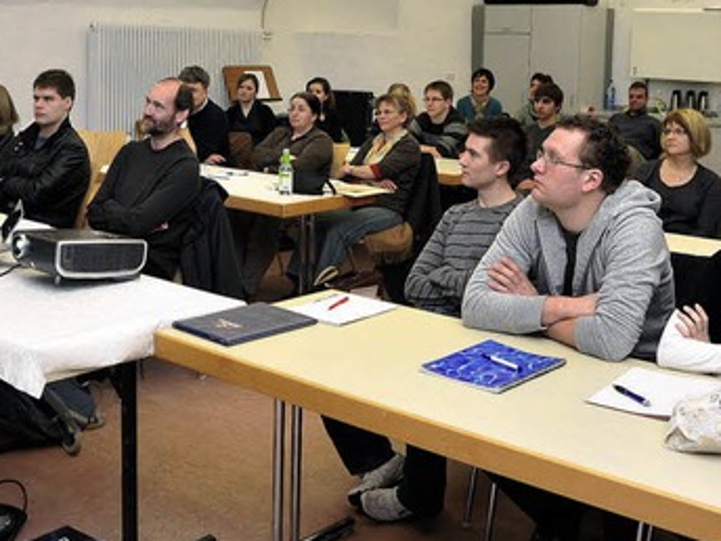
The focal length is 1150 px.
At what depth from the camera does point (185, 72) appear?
780 cm

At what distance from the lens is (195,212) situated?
181 inches

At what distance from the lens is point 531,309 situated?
273 cm

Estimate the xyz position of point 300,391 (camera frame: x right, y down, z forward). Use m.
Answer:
(-0.13, 0.26, 2.43)

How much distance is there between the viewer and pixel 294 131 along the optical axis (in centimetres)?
667

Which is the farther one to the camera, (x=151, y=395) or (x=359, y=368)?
(x=151, y=395)

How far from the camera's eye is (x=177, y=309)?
298 cm

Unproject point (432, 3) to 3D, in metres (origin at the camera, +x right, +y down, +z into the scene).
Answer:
(0.68, -2.50, 10.75)

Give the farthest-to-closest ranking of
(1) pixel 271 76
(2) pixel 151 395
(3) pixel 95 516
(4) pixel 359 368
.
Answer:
(1) pixel 271 76
(2) pixel 151 395
(3) pixel 95 516
(4) pixel 359 368

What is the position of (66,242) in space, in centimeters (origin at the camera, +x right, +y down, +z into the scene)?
(-80, -8, 314)

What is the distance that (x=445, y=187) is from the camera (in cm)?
694

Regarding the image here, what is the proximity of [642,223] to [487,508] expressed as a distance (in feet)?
3.64

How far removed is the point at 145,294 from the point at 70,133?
2.08 m

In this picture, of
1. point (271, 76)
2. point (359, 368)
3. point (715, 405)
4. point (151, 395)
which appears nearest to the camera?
point (715, 405)

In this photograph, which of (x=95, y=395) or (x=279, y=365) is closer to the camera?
(x=279, y=365)

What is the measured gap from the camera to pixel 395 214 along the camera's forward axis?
19.5 feet

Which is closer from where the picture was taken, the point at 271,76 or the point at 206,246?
the point at 206,246

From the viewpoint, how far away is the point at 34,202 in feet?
16.0

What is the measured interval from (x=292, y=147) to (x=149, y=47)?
3019 mm

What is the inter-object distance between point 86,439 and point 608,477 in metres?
2.53

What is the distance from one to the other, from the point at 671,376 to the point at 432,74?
8.65 meters

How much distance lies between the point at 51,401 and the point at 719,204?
2.78 metres

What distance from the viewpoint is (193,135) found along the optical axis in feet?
24.1
